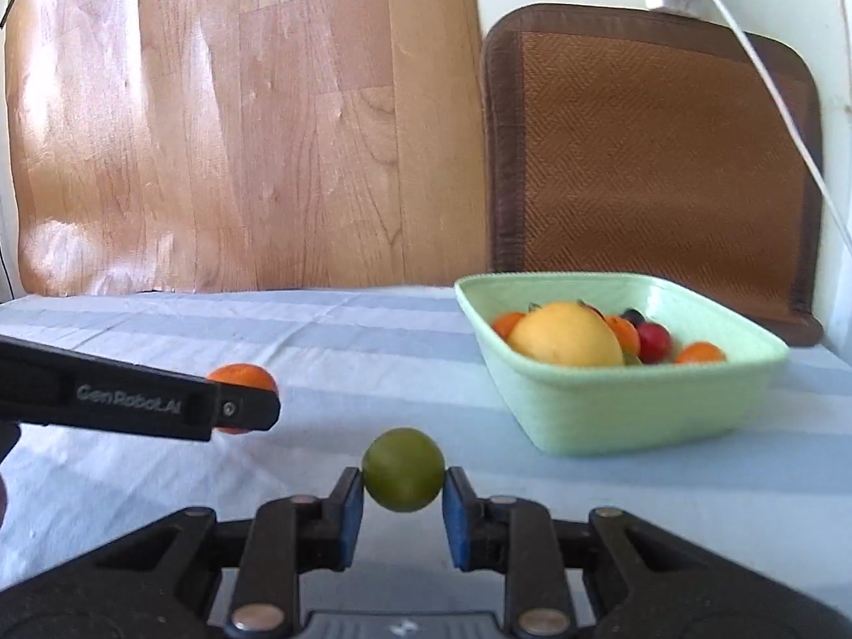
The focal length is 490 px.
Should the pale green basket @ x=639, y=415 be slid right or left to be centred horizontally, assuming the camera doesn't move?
Left

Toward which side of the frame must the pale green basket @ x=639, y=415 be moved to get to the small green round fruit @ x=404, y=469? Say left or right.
Left

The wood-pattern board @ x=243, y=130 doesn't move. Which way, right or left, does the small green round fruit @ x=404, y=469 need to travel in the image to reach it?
Left

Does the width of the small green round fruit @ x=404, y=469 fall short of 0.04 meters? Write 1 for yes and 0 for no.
1

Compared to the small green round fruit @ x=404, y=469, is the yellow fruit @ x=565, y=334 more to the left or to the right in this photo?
Right

